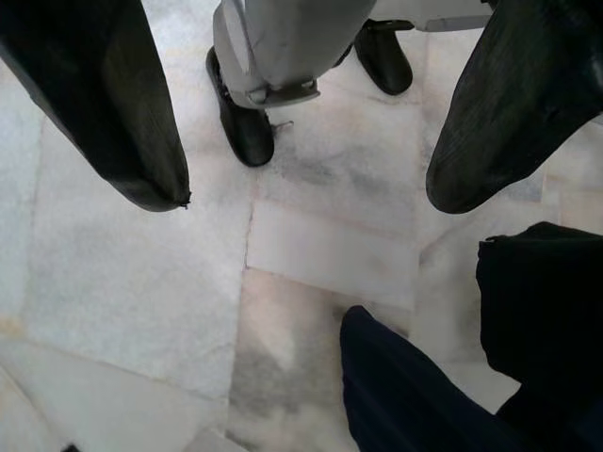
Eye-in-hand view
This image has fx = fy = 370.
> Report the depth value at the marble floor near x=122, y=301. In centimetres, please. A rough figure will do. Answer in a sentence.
The marble floor near x=122, y=301 is at a depth of 56 centimetres.
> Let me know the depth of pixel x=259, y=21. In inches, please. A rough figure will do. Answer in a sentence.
Relative to the camera, pixel x=259, y=21 sits at a depth of 8 inches.
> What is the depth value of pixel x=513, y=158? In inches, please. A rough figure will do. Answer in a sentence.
The depth of pixel x=513, y=158 is 3 inches.
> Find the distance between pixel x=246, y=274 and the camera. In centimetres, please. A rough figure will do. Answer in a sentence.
The range from the camera to pixel x=246, y=274 is 59 centimetres.
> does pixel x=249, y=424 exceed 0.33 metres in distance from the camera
yes
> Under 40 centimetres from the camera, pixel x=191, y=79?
no
